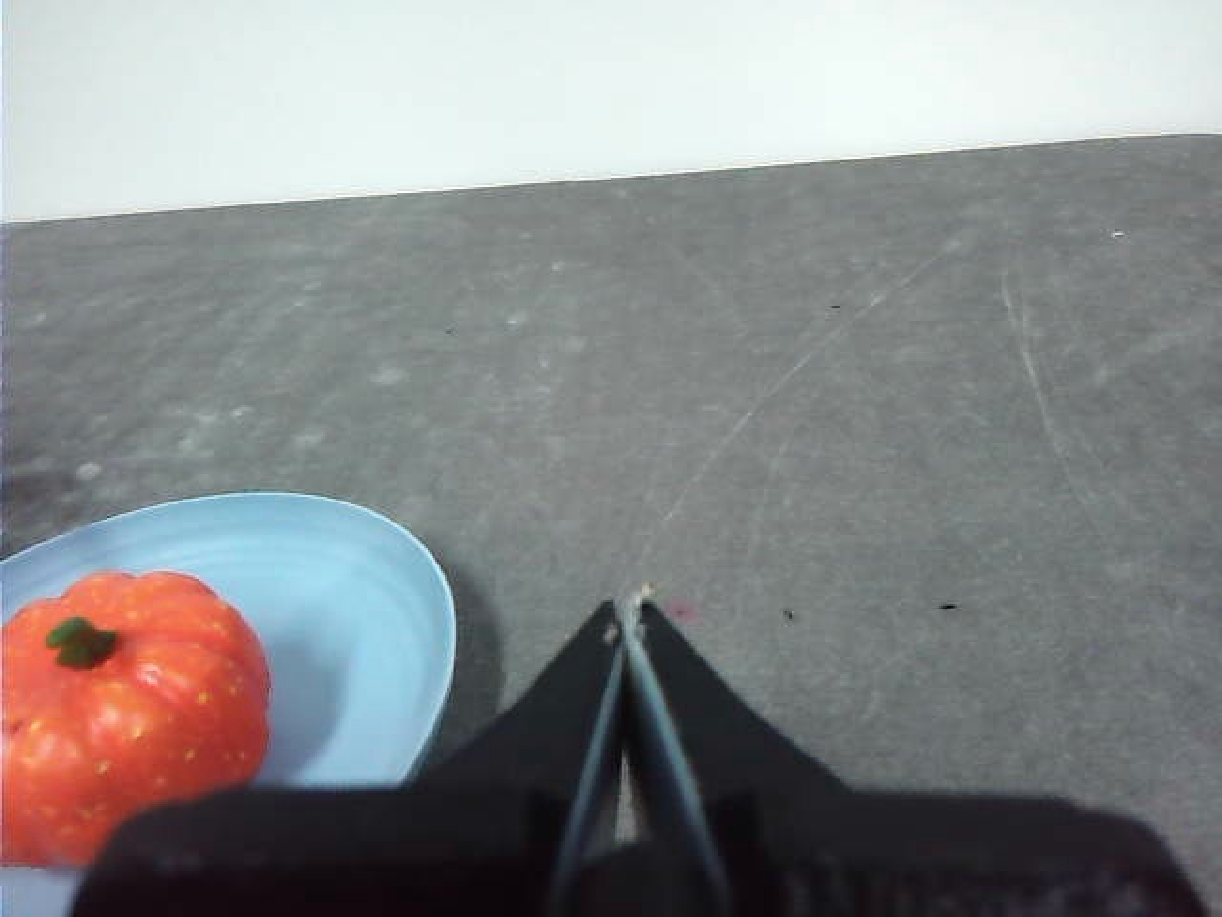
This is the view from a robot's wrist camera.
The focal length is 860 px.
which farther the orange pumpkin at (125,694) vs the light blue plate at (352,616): light blue plate
